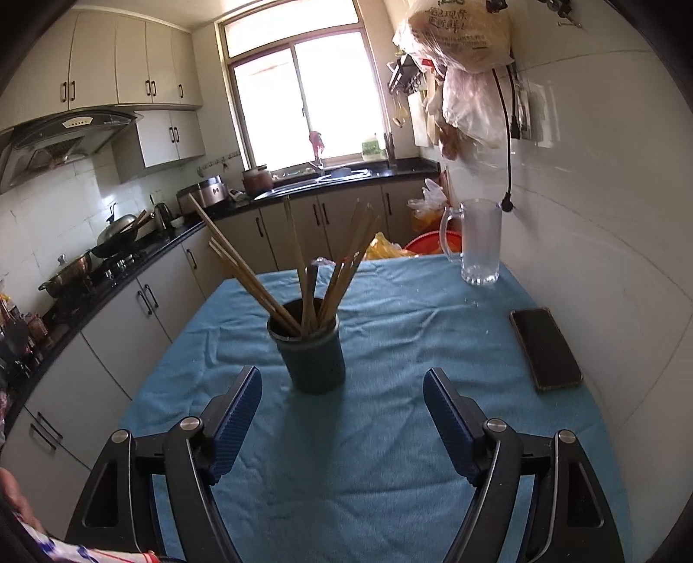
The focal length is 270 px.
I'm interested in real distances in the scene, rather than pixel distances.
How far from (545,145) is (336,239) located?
4.258ft

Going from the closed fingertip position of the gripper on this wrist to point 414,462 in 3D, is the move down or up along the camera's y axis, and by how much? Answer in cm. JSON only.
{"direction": "down", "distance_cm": 12.9}

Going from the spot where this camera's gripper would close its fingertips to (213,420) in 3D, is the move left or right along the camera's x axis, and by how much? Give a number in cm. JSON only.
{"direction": "left", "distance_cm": 4.4}

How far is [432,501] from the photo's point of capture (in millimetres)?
184

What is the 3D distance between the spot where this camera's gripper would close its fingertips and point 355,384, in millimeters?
216

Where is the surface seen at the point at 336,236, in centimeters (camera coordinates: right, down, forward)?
(-3.2, -37.7, 155.9)

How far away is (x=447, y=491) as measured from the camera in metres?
0.19

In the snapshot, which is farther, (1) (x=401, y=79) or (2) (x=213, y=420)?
(1) (x=401, y=79)

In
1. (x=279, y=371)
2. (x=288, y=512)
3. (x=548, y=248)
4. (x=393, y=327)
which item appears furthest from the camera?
(x=548, y=248)

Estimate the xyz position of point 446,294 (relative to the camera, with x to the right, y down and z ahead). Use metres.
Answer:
(0.190, -0.009, 0.457)

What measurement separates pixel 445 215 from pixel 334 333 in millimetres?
326

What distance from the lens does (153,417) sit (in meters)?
0.31

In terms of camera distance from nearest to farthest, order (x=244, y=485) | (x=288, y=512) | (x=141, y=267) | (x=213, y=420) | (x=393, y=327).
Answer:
(x=213, y=420) < (x=288, y=512) < (x=244, y=485) < (x=393, y=327) < (x=141, y=267)

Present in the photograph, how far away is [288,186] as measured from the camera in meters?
1.79

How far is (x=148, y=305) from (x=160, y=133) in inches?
47.80

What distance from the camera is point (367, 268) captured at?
59.2 cm

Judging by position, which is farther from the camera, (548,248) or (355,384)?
(548,248)

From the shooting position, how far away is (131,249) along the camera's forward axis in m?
1.10

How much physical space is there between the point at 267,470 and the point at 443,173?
140.5cm

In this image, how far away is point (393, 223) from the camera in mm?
1473

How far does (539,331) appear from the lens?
0.32 metres

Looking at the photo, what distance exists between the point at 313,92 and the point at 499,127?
171.6cm

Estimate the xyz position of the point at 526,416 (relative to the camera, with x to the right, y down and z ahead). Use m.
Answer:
(0.211, 0.134, 0.228)

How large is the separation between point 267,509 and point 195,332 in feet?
1.31

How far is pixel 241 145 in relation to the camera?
178.0 centimetres

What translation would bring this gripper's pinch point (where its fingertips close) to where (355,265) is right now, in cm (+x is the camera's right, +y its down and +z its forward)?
(1.2, -6.9, 12.8)
